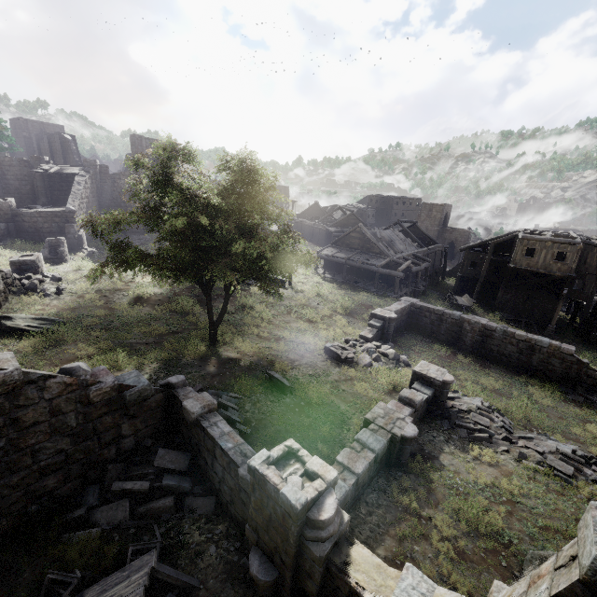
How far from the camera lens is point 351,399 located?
13.7 meters

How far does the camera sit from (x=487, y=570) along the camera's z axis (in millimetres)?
7105

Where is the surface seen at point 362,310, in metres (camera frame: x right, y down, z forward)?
(5.55, 1.01, 25.94)

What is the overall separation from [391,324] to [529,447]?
394 inches

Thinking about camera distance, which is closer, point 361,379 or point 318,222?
point 361,379

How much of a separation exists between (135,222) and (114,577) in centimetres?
1118

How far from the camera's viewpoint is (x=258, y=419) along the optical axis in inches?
452

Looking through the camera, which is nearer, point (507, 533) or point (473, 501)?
point (507, 533)

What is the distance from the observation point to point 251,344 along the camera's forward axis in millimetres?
16859

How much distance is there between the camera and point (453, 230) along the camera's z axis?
5994 cm

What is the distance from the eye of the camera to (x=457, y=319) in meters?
21.8

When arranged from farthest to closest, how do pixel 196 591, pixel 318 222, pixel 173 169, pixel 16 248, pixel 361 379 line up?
1. pixel 318 222
2. pixel 16 248
3. pixel 361 379
4. pixel 173 169
5. pixel 196 591

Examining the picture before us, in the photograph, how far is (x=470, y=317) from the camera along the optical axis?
842 inches

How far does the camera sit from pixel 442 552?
23.5 feet

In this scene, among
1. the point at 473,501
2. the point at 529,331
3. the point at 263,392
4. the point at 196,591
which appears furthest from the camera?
the point at 529,331

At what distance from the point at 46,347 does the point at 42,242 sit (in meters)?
20.4

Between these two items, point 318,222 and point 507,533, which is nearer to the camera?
point 507,533

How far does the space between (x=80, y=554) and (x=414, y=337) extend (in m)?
21.3

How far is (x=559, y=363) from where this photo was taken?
18500 mm

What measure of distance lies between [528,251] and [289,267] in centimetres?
3576

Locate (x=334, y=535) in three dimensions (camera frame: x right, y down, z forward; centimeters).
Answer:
(67, 441, 555)

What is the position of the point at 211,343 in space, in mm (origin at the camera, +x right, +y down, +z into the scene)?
(-4753, 2465, 16266)

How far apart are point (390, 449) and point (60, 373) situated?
31.7 feet
